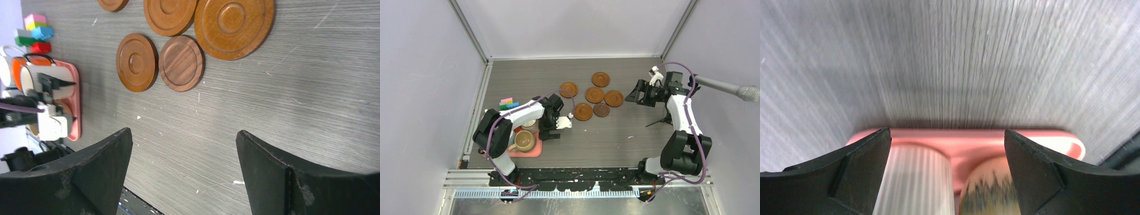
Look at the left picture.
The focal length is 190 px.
approach-axis distance from the jaw tips to the smaller dark coaster at <181, 63>: 7.0 inches.
